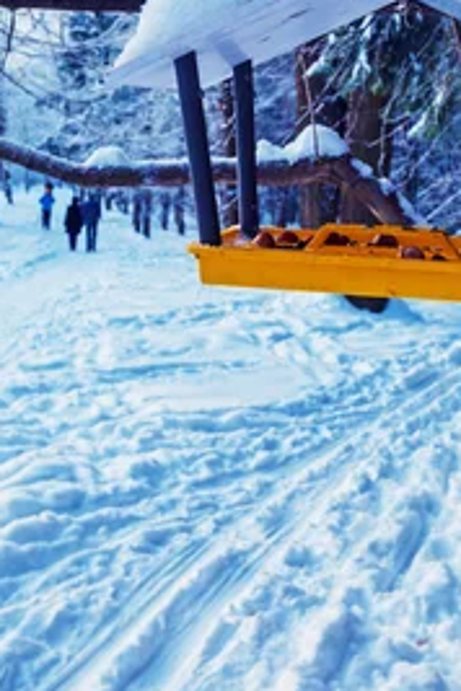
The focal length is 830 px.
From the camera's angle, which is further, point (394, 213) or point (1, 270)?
point (1, 270)

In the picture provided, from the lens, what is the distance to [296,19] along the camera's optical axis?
4.29 feet

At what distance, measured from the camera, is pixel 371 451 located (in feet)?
20.0

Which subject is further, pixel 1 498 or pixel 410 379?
pixel 410 379

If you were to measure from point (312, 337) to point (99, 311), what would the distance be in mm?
2909

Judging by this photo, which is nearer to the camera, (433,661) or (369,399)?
(433,661)

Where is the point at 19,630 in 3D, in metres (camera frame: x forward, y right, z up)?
(3.87, -0.91, -1.21)

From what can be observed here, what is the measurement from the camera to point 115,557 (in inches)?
178

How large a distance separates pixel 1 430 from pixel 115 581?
2.30 meters

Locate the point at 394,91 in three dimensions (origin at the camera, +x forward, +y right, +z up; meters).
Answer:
(7.38, 1.52, 2.34)

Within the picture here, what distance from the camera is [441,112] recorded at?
666 centimetres

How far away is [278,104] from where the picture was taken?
12.6 m

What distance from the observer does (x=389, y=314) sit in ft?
36.2

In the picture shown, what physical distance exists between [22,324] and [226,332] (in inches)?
101

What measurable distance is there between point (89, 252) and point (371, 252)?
17.6 m

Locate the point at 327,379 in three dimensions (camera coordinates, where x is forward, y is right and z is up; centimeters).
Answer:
(794, 92, -29)

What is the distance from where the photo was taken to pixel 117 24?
37.4ft

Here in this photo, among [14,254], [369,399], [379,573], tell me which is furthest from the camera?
[14,254]

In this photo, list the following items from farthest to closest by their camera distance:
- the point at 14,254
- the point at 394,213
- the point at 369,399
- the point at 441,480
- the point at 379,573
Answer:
the point at 14,254
the point at 369,399
the point at 441,480
the point at 379,573
the point at 394,213

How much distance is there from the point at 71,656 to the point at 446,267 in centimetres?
297

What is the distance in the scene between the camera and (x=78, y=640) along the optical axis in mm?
3817

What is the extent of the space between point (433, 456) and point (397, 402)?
4.35 feet

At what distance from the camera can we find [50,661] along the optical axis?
368 centimetres
